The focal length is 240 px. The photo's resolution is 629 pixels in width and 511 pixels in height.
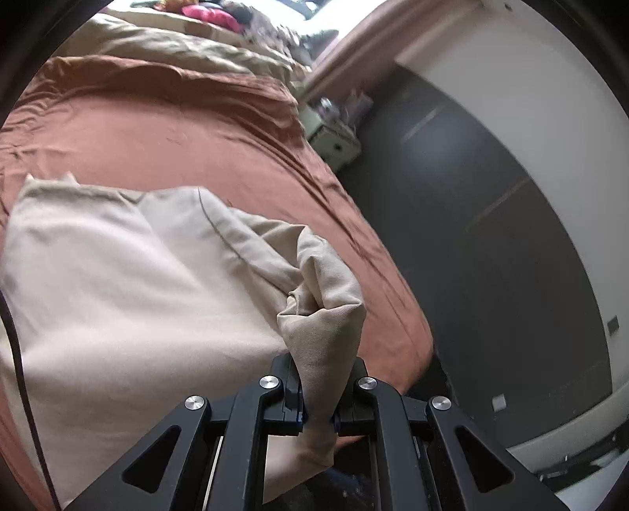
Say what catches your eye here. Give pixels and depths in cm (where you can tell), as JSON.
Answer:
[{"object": "beige trousers", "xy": [117, 275]}, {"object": "brown bed", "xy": [205, 130], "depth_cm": 48.0}]

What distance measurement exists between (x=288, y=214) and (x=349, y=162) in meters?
1.41

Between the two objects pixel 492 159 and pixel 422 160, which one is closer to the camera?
pixel 492 159

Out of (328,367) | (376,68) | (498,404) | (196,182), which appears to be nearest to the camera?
(328,367)

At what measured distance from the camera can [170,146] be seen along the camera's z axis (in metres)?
0.38

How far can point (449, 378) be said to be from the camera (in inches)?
48.07

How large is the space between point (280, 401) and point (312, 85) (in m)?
1.78

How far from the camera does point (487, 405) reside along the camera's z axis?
1017mm

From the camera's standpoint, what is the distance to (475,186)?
1.11m

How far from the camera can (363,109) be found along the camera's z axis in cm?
148.9

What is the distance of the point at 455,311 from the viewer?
122.2 cm

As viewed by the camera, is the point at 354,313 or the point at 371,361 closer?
the point at 354,313

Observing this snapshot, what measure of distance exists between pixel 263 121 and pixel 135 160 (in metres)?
0.44

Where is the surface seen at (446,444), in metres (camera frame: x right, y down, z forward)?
(0.036, 0.047, 0.046)

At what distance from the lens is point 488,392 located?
102.4 cm

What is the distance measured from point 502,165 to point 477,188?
23.3 cm

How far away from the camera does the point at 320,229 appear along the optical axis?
0.53m

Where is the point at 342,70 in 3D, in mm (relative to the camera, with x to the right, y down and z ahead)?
(185, -1353, 1195)
